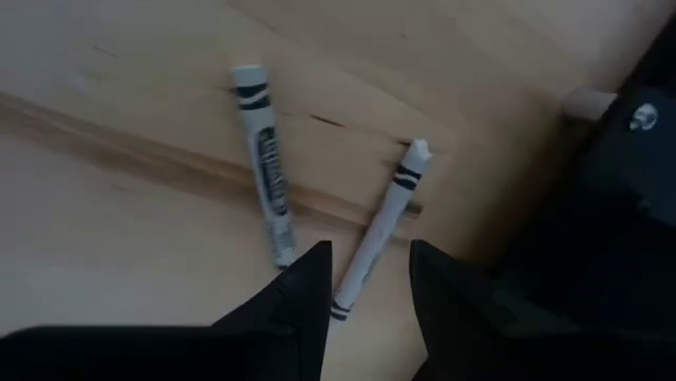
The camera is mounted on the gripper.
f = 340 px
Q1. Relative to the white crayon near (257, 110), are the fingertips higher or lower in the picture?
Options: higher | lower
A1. lower

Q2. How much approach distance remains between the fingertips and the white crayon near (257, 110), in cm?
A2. 0.6 centimeters

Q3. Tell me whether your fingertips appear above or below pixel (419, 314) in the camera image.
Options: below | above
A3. above

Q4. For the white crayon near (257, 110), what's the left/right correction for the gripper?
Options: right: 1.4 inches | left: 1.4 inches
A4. left: 1.4 inches

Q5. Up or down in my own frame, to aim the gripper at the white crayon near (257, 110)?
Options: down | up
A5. up

